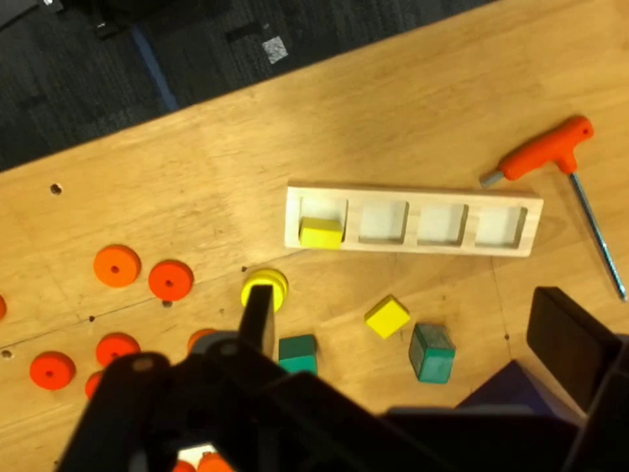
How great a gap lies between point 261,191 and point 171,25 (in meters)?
0.977

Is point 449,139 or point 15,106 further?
point 15,106

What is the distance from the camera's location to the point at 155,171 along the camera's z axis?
38.7 cm

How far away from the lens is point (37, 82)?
1.220 meters

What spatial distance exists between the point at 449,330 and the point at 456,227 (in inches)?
4.22

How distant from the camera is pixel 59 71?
121.3 centimetres

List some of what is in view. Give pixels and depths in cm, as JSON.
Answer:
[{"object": "slotted wooden tray", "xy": [413, 219], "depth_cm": 40.7}]

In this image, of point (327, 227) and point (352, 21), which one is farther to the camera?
point (352, 21)

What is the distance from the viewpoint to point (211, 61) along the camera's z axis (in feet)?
4.002

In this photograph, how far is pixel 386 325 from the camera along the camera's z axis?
1.444ft

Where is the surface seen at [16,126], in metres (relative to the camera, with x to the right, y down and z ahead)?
(-0.777, -0.287, 1.257)

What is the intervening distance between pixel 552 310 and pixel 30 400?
49.4 centimetres

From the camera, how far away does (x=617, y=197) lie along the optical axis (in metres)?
0.417

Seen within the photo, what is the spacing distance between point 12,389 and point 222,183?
0.294 metres

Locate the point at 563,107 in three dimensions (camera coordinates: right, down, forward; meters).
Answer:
(0.199, -0.103, 0.386)

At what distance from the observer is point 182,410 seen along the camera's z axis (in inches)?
4.36

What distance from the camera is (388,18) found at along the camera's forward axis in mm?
1192

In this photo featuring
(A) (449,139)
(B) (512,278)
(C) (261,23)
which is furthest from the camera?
(C) (261,23)
